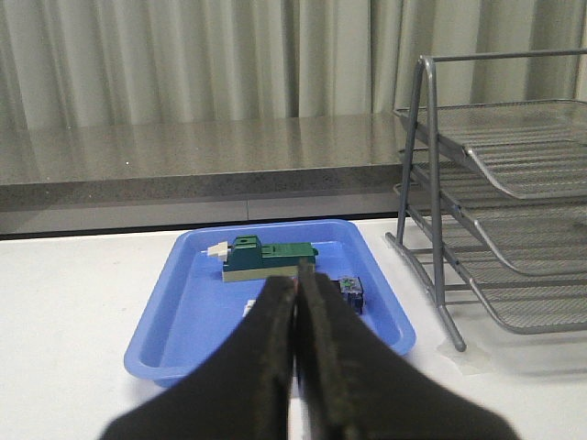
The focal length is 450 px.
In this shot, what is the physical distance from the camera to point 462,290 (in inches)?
20.12

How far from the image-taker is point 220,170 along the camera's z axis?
751mm

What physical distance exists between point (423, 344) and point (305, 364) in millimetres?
387

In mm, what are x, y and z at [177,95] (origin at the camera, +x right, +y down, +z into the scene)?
(-328, -292, 1270)

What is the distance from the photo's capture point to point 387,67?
4.148 feet

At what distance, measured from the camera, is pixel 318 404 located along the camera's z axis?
0.075 metres

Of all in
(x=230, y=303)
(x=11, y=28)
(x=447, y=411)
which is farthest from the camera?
(x=11, y=28)

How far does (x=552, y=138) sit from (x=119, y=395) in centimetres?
57.2

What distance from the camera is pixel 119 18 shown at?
1.178 meters

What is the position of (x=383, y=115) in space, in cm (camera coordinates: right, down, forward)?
(25.1, -23.7, 126.1)

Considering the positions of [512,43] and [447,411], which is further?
[512,43]

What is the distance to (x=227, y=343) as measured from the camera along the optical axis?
3.37 inches

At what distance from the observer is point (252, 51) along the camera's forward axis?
1265 millimetres

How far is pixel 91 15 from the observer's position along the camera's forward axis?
3.974ft

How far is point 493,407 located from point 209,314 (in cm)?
29.6

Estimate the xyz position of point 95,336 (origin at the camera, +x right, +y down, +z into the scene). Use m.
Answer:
(-0.213, 0.148, 0.488)

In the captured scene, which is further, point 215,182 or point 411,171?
point 215,182

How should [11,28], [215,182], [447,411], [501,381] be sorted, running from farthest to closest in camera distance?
[11,28]
[215,182]
[501,381]
[447,411]

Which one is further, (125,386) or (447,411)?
(125,386)

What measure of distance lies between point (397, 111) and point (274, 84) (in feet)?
2.224

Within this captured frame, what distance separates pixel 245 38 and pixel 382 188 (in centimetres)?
70.3

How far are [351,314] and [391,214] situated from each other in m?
0.694

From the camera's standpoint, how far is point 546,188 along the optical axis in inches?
16.70
